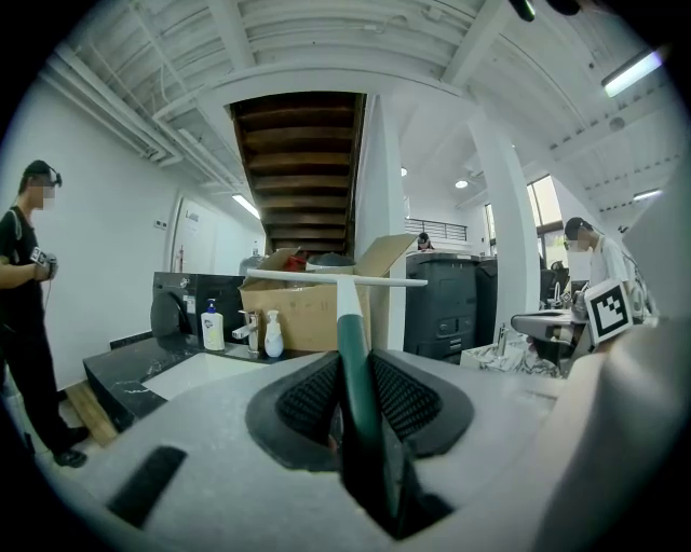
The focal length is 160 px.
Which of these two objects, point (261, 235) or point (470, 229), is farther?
point (470, 229)

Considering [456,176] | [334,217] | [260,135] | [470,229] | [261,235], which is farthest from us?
[470,229]

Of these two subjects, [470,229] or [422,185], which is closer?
[422,185]

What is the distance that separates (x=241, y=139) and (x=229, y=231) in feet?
7.332

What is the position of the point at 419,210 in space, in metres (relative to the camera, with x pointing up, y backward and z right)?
(2.562, -6.069, 2.794)

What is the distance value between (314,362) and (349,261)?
5.017 ft

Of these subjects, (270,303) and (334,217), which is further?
(334,217)

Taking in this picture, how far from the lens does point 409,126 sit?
10.053ft

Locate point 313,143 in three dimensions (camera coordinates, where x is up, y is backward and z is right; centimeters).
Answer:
(133.8, -139.3, -37.5)

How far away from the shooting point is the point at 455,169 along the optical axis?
444.6 centimetres

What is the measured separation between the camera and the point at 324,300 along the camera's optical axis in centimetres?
58.0

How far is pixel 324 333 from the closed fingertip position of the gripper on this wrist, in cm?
53.1

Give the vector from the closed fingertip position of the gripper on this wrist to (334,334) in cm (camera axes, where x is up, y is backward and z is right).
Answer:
(-18.1, -49.3, -7.0)

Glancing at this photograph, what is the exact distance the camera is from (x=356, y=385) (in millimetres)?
87

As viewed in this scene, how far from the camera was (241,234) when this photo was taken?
3273 mm

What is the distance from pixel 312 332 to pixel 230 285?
32.43 inches

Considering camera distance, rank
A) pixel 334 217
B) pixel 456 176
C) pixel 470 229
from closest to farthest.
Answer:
pixel 334 217
pixel 456 176
pixel 470 229

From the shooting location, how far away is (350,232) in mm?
2417

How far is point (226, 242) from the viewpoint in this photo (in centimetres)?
281.1

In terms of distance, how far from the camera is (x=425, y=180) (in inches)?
208.82

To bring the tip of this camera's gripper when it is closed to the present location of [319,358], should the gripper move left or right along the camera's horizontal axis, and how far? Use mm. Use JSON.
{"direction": "left", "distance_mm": 27}

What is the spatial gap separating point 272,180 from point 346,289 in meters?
2.117

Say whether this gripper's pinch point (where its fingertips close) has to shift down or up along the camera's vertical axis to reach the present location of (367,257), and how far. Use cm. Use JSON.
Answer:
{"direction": "up", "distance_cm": 15.3}

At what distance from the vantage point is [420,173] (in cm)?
491.9

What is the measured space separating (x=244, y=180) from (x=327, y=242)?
68.30 inches

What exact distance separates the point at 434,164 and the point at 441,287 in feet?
17.982

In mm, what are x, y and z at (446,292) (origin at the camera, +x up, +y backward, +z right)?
(-122, -968, 624)
